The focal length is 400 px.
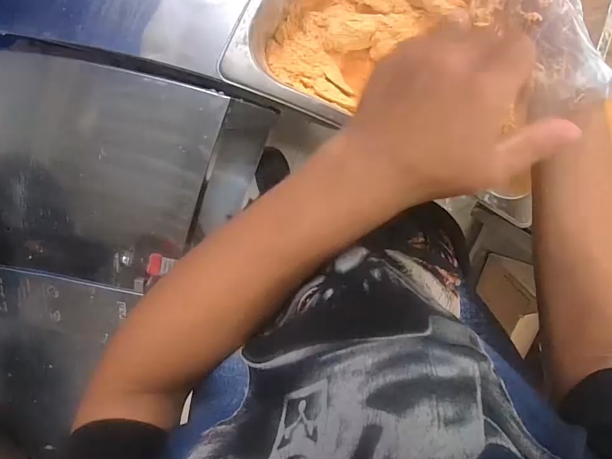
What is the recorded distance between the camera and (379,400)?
0.394 ft

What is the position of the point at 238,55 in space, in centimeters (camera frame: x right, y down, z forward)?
(-5.5, -14.7, 30.4)

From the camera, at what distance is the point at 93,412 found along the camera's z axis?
0.224 meters

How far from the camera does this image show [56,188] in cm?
50.7

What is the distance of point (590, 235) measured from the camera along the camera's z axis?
0.734 ft

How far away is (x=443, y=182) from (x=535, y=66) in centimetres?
11.8

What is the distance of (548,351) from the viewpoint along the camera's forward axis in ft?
0.905

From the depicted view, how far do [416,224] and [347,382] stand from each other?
0.264m

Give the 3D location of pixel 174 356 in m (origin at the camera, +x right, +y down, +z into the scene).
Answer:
(-0.083, 0.077, 0.228)

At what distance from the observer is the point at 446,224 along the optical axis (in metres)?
0.435

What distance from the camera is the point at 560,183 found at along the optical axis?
0.232 meters

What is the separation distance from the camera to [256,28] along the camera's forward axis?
307mm

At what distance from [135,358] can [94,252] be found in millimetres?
338

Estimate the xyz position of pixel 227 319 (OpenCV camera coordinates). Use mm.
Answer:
(-47, 54, 230)

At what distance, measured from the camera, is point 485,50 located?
0.190m

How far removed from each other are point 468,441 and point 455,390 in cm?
2.8
